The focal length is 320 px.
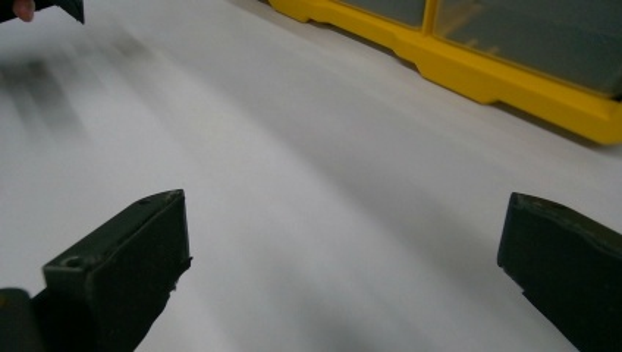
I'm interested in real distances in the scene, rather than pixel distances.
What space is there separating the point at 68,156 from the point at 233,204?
0.467ft

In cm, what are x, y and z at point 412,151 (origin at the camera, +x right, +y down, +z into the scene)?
(6.2, -1.4, 19.3)

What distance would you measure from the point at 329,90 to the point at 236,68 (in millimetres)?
91

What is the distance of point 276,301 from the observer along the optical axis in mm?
145

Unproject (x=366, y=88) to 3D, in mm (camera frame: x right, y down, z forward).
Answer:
(41, -65, 238)

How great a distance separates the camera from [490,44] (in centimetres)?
20.1

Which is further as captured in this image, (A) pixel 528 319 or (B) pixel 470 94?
(B) pixel 470 94

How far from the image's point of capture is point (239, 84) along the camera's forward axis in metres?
0.26

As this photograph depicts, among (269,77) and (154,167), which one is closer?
(154,167)

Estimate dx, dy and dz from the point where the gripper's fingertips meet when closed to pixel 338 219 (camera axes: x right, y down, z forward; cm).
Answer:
(0.6, 1.6, 5.6)

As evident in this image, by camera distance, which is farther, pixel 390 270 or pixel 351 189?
pixel 351 189

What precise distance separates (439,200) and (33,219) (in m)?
0.24

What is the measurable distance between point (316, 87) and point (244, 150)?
79 millimetres

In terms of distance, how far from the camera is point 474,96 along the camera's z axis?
212mm

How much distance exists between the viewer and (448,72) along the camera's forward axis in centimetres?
21.8

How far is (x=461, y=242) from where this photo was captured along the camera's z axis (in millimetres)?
152

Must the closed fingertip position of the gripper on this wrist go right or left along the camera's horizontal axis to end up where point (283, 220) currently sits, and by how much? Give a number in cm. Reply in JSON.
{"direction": "left", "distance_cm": 2.3}

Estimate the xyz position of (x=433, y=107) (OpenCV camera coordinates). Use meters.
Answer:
(0.083, -0.046, 0.216)

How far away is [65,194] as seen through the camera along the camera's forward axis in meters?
0.20

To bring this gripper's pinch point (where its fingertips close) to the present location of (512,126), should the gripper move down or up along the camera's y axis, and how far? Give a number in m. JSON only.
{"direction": "up", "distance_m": 0.037}

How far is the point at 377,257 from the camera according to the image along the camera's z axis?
153mm

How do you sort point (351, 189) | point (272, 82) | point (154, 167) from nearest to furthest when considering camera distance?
point (351, 189), point (154, 167), point (272, 82)

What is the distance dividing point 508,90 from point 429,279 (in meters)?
0.13

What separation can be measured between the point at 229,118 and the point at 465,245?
0.572 ft

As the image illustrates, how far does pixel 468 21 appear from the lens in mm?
204

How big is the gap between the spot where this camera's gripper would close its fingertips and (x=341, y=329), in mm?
62

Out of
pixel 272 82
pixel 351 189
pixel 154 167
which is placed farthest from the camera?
pixel 272 82
